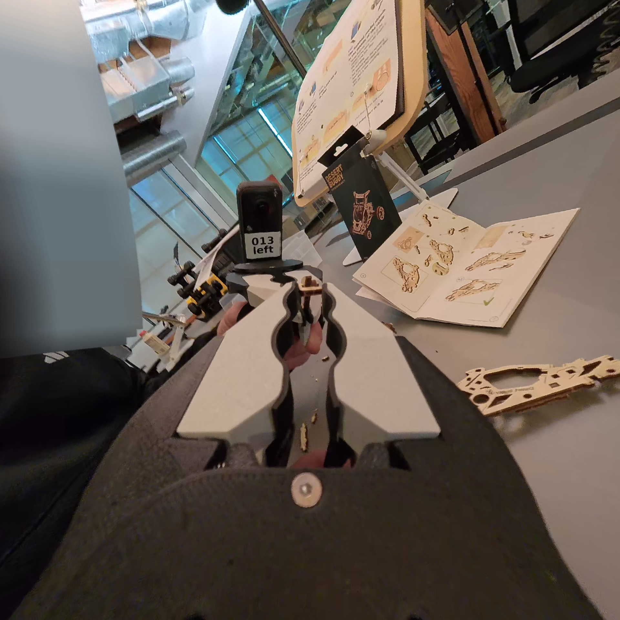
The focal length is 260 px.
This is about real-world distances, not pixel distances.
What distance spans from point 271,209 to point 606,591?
312mm

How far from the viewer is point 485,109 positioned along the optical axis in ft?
6.672

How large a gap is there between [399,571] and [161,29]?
161.35 inches

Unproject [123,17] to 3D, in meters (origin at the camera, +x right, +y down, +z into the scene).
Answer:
(-1.623, -2.543, 2.260)

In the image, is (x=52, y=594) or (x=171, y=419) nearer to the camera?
(x=52, y=594)

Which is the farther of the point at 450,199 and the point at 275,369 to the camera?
the point at 450,199

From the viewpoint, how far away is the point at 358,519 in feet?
0.150

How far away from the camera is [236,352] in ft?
0.284

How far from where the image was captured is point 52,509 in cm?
18.0

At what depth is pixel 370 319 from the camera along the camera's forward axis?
10.3 centimetres

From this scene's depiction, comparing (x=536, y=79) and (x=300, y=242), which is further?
(x=536, y=79)

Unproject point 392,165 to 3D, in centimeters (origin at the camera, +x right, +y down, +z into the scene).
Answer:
(13.9, -24.2, 43.7)

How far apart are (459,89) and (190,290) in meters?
2.466

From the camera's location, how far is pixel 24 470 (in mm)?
186

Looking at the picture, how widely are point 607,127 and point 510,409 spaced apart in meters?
0.415

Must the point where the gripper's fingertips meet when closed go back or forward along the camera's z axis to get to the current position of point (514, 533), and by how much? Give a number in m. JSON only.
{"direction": "back", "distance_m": 0.105}

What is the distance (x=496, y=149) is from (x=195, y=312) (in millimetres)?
1323

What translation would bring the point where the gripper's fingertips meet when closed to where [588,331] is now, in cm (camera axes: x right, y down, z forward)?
(18.3, 2.9, 1.9)

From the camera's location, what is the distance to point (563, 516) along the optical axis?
12.2 cm

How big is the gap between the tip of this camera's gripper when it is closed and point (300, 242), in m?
0.579

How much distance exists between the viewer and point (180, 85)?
11.897ft

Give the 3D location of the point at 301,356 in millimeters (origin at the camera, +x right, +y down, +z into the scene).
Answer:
(-9, 47, 262)

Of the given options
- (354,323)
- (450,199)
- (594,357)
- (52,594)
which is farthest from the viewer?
(450,199)

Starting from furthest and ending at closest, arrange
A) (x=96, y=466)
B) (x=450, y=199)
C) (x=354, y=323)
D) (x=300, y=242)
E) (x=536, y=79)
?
(x=536, y=79) → (x=300, y=242) → (x=450, y=199) → (x=96, y=466) → (x=354, y=323)

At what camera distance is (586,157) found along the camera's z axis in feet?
1.002

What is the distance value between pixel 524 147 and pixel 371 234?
0.290 meters

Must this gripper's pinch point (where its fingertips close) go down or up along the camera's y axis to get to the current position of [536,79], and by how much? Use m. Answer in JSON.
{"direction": "up", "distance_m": 1.141}
